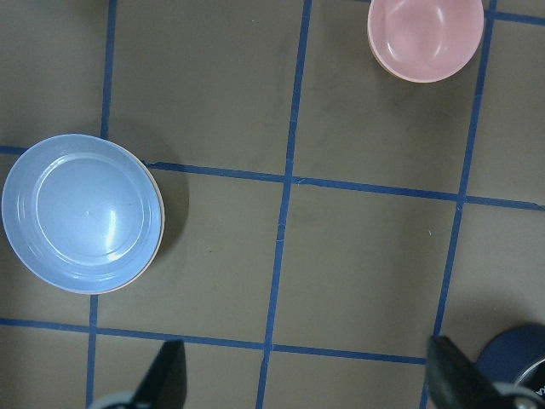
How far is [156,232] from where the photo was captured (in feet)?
1.677

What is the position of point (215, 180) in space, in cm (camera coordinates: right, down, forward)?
(-8.0, -3.3, 53.4)

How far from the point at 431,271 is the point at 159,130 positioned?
1.376ft

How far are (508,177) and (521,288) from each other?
0.161m

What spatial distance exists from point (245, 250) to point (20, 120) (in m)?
0.343

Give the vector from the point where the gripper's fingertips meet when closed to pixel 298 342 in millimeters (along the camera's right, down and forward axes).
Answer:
(23, 140, 405)

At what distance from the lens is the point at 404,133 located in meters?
0.531

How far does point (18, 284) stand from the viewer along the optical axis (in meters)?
0.548

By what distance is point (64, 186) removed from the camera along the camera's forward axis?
1.716 ft

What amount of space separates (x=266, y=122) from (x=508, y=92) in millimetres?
326

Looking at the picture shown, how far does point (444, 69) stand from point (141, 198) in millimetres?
416

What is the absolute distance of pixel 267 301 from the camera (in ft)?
1.825

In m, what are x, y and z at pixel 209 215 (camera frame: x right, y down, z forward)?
(-0.088, 0.014, 0.540)

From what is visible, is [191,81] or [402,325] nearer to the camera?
[191,81]

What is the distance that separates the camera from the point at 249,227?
54.2cm

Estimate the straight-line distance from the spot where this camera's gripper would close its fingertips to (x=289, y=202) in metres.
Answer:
0.383

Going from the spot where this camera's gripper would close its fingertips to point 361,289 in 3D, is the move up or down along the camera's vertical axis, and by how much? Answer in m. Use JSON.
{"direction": "down", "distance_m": 0.061}

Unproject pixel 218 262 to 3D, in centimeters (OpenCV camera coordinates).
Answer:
(-7.7, 8.0, 54.8)

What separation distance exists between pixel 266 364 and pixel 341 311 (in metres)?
0.132

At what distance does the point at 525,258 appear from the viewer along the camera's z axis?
21.93 inches

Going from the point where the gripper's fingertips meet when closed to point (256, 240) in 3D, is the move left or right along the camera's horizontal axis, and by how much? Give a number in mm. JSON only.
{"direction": "left", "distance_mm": 36}

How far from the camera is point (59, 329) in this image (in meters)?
0.557

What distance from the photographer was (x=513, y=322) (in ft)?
1.868
